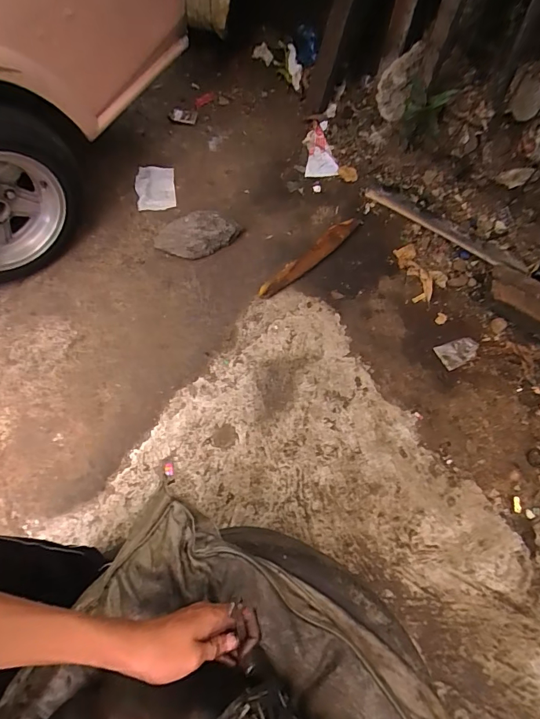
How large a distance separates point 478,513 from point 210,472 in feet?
2.45

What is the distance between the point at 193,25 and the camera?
4.872 feet

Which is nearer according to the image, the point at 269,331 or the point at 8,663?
the point at 8,663

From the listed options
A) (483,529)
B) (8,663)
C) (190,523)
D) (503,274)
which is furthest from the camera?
(503,274)

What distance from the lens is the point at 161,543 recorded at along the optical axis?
541 mm

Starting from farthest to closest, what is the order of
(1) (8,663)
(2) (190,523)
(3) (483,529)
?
(3) (483,529), (2) (190,523), (1) (8,663)

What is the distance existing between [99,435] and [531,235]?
1418mm

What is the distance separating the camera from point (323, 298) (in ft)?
4.20

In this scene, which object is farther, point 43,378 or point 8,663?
point 43,378

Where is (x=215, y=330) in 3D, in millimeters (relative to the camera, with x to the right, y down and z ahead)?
(-171, -90, 1261)

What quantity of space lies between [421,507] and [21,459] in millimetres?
1107

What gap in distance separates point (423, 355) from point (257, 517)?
0.68 metres

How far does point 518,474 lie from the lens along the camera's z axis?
44.10 inches

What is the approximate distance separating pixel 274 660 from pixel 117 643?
9.55 inches

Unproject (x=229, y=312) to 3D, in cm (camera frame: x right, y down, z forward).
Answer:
(-12.9, -14.7, 127.4)

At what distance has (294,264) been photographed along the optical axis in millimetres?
1305

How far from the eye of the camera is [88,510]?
42.81 inches

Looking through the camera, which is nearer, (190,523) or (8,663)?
(8,663)

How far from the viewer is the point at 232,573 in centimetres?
53.2

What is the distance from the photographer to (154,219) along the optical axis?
139.8cm

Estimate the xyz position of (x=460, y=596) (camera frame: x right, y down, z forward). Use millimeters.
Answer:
(494, 615, 1048)

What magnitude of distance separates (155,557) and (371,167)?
135.9 centimetres

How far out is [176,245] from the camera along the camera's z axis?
50.70 inches
